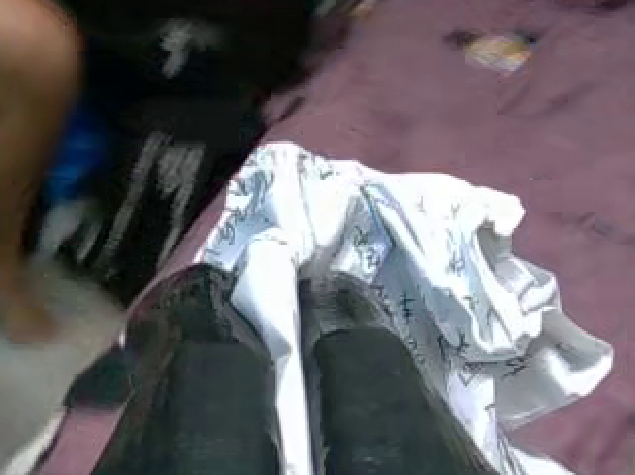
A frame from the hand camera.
I'd like the distance from the camera to the surface at (81, 397). Reply in plain English.

Somewhere near 23.8 in.

Next: the surface at (615, 401) or the surface at (330, 243), which is closer to the camera? Reply in plain English.

Closer: the surface at (330, 243)

How far do you reckon the surface at (81, 397) is from the surface at (411, 366)? Reply in plain English.

About 22.6 in apart.

